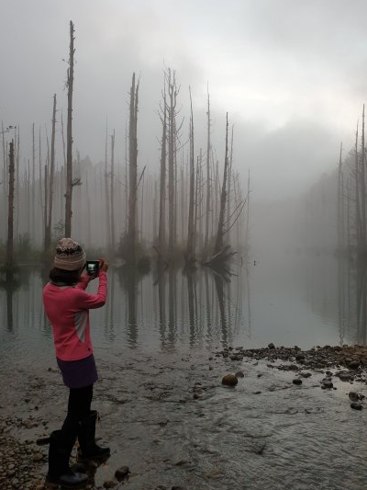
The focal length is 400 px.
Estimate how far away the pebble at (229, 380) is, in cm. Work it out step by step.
Edges: (221, 380), (238, 380)
Real span ≈ 22.6 cm
Span in the image = 238 - 221 = 17 px
Depth = focal length · real span / span in the image = 400 · 22.6 / 17 = 531.8 cm
